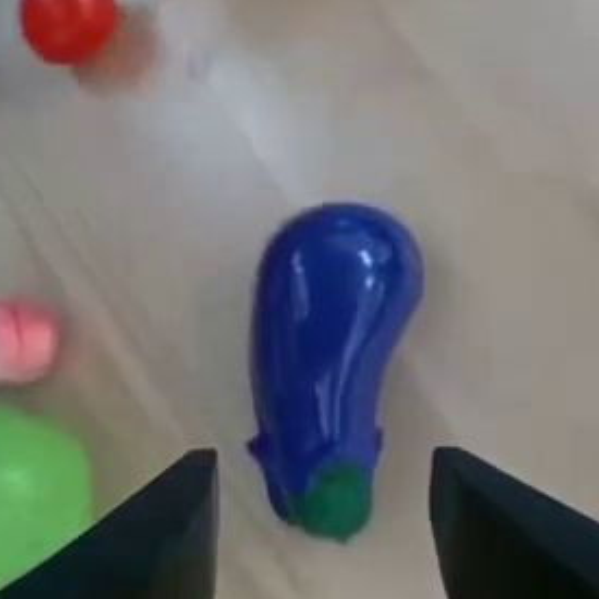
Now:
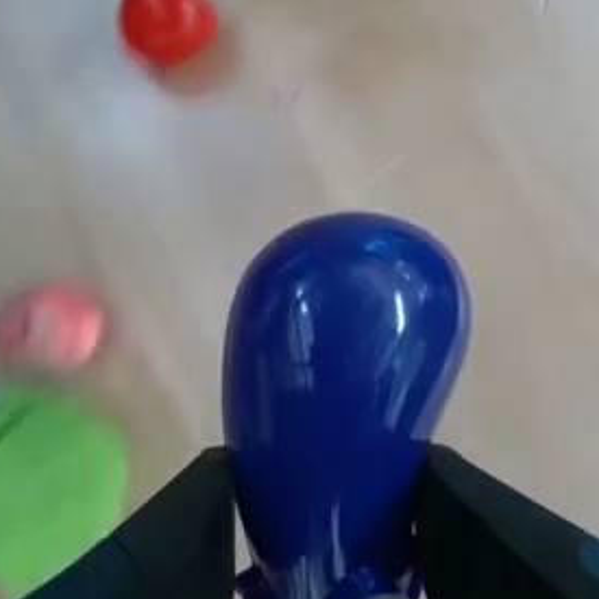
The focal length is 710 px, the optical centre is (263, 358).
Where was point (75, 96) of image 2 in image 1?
[7, 112]
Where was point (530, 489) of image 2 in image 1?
[522, 443]
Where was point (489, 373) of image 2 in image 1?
[455, 319]
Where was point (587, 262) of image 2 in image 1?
[550, 173]
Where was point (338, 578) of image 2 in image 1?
moved
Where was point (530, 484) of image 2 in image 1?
[521, 438]
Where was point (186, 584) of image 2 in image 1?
on the gripper
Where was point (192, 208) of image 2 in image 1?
[127, 199]
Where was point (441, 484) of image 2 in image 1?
on the gripper
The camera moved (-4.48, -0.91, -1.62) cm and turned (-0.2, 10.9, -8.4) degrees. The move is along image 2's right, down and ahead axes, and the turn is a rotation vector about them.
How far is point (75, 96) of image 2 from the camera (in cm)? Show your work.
In image 1: (7, 112)
Lens distortion: small
With the camera's turn undone = (7, 112) rotated by (0.2, -10.9, 8.4) degrees = (-115, 39)
Parallax in x = -115 − 75 = -190 px
Pixels from centre = -115 − 263 = -378 px
Depth = (focal length × move right − pixels from centre × move ahead) ÷ parallax = (710 × (-4.48) − (-378) × (-1.62)) ÷ (-190) = (-3180.8 − 612.36) ÷ (-190) = -3793.16 ÷ (-190) = 20.0 cm
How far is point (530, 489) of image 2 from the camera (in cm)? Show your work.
In image 1: (522, 443)
Lens distortion: small
With the camera's turn undone = (522, 443) rotated by (0.2, -10.9, 8.4) degrees = (364, 462)
Parallax in x = 364 − 530 = -166 px
Pixels from centre = 364 − 263 = 101 px
Depth = (focal length × move right − pixels from centre × move ahead) ÷ parallax = (710 × (-4.48) − 101 × (-1.62)) ÷ (-166) = (-3180.8 − (-163.62)) ÷ (-166) = -3017.18 ÷ (-166) = 18.2 cm
